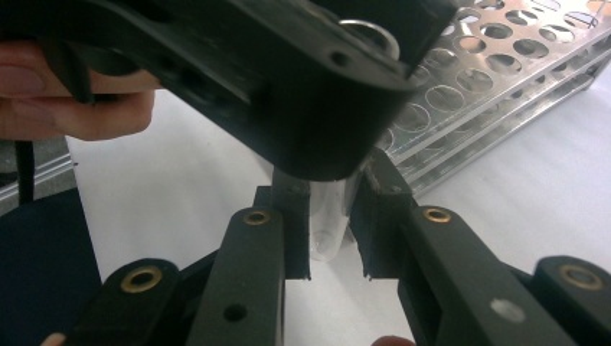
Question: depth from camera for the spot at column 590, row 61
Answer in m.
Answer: 0.214 metres

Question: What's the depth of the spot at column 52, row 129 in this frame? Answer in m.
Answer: 0.127 metres

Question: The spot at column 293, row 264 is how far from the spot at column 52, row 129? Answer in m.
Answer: 0.117 metres

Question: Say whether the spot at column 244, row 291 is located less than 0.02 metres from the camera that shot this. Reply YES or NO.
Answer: NO

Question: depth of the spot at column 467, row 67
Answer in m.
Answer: 0.173 metres

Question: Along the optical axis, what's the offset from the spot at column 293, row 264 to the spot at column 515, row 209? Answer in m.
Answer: 0.117 metres

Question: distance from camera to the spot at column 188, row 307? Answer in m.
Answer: 0.064 metres

